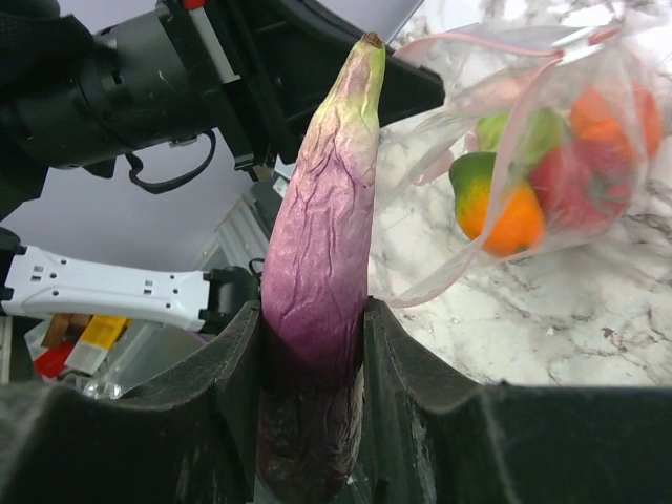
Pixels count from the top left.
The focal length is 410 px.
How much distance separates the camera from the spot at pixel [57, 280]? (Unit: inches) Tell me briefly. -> In this image, the depth of the spot at pixel [57, 280] is roughly 16.6 in.
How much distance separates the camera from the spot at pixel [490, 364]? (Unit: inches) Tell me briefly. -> In this image, the depth of the spot at pixel [490, 364] is roughly 3.3 in.
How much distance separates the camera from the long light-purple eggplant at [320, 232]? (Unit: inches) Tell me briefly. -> In this image, the depth of the long light-purple eggplant at [320, 232] is roughly 4.7 in.
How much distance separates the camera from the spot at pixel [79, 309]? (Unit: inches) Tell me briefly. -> In this image, the depth of the spot at pixel [79, 309] is roughly 17.1 in.
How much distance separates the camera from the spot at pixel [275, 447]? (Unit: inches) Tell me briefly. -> In this image, the depth of the spot at pixel [275, 447] is roughly 5.1 in.
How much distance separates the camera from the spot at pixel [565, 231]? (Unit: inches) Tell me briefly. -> In this image, the depth of the spot at pixel [565, 231] is roughly 13.2 in.
